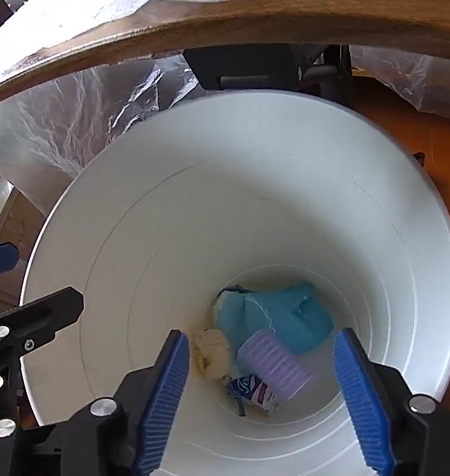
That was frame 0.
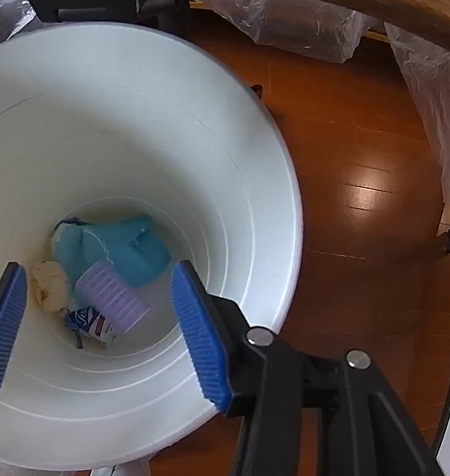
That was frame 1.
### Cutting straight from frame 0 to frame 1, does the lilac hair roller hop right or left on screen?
left

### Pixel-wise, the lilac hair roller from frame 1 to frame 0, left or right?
right

